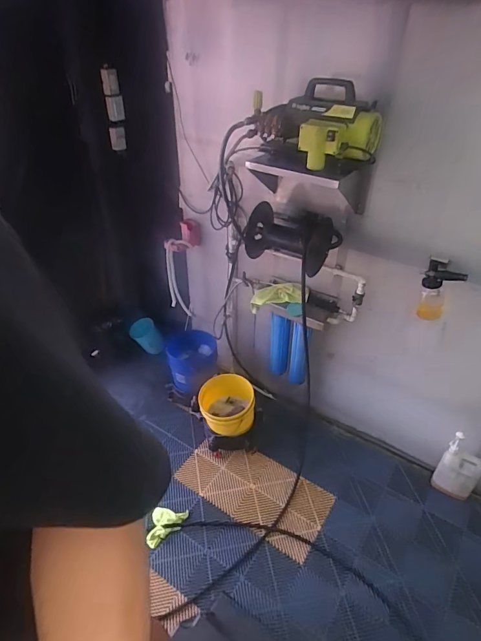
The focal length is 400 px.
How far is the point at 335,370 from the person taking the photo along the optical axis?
89.51 inches

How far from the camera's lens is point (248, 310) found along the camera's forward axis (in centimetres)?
232.1

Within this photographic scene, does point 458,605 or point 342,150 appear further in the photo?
point 458,605

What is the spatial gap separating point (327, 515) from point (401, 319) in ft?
3.456

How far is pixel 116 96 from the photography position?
7.685ft

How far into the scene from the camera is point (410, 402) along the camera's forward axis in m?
2.071

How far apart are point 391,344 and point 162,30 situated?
1875 mm

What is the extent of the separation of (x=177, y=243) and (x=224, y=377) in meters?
0.835

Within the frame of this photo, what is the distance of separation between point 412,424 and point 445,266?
0.921m

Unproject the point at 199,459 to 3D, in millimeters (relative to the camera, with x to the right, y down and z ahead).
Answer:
(-232, 788, 2253)

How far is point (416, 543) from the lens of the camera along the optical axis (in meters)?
1.888

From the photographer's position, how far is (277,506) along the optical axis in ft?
6.708

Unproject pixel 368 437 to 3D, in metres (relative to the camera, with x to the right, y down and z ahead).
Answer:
(0.747, 0.683, 2.331)

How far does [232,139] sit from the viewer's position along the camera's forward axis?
5.157 feet

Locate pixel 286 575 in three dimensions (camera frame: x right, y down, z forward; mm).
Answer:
(210, 1157, 1807)

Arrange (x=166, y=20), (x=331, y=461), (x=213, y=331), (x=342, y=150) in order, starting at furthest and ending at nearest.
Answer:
(x=213, y=331), (x=331, y=461), (x=166, y=20), (x=342, y=150)

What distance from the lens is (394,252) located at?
1772 millimetres

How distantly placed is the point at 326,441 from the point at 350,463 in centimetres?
18.0

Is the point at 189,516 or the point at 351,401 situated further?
the point at 351,401

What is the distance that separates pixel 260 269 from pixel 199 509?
1290mm

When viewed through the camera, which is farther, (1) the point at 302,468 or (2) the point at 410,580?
(1) the point at 302,468

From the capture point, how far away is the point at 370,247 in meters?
1.798

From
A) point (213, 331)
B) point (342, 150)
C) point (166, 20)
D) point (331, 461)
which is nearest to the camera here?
point (342, 150)
